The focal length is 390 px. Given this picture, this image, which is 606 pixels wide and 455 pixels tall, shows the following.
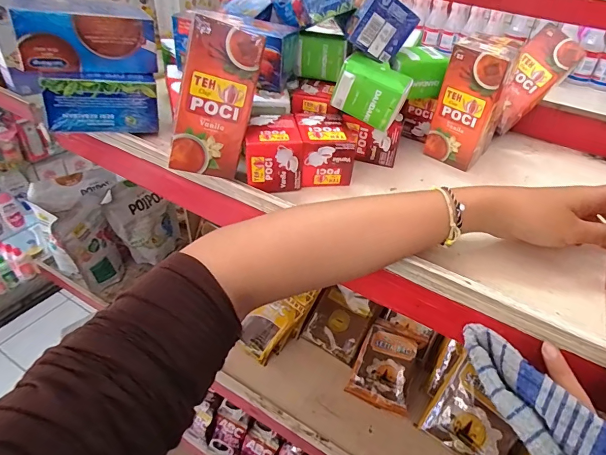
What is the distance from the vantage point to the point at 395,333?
709 millimetres

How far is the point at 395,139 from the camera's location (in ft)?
1.442

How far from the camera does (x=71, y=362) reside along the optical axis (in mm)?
229

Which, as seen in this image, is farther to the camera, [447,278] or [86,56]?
[86,56]

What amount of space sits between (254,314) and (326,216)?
0.473 m

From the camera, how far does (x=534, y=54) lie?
18.84 inches

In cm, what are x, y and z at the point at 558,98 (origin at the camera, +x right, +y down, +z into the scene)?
(52.0, -26.2, 73.5)

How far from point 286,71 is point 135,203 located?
514mm

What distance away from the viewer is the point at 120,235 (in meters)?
0.839

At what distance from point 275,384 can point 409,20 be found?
58.8 centimetres

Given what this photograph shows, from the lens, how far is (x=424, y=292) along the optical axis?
1.133 ft

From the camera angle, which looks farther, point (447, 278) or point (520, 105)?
point (520, 105)

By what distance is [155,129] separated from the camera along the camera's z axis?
486 millimetres

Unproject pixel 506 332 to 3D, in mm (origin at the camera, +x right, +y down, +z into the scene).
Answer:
(167, 86, 314)

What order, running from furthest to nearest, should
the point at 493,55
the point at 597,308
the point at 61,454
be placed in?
the point at 493,55 > the point at 597,308 > the point at 61,454

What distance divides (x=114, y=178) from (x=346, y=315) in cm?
54.2

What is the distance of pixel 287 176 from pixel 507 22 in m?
0.739

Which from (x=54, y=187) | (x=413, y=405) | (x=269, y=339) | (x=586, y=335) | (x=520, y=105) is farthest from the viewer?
(x=54, y=187)

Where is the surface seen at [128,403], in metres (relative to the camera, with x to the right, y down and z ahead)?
(-0.090, 0.091, 0.223)

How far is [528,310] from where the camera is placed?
291mm

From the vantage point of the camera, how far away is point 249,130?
40.0 cm

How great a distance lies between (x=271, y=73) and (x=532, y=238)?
310 millimetres
